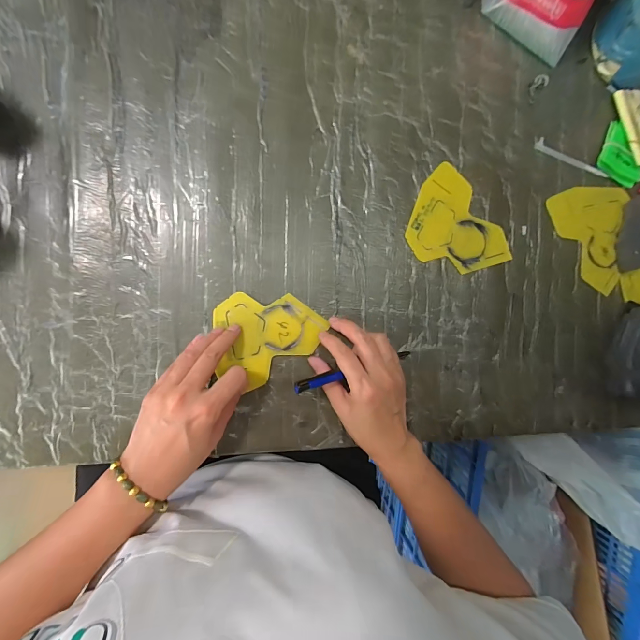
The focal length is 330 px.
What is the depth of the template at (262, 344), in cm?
34.7
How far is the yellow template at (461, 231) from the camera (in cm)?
37.5
